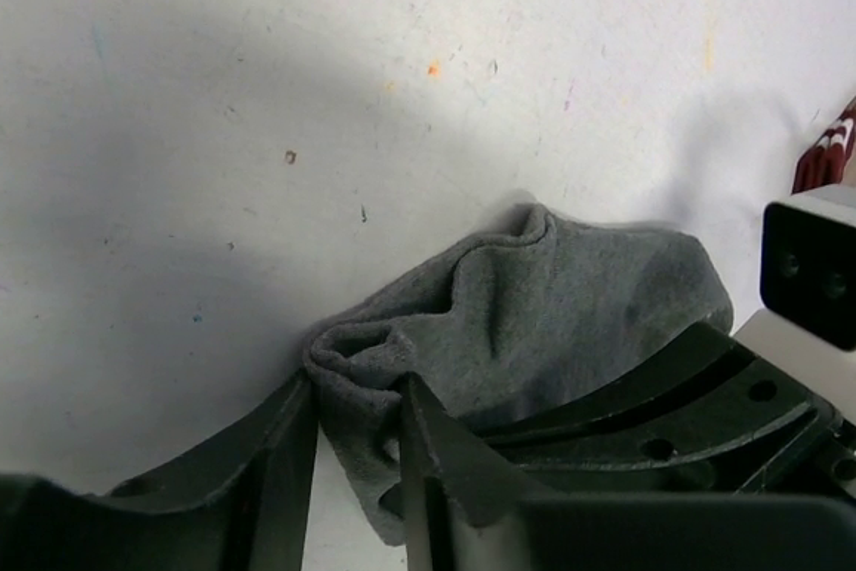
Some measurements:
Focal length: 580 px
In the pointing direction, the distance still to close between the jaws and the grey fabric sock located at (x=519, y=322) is 0.03 m.
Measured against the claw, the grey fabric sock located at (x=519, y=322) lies right.
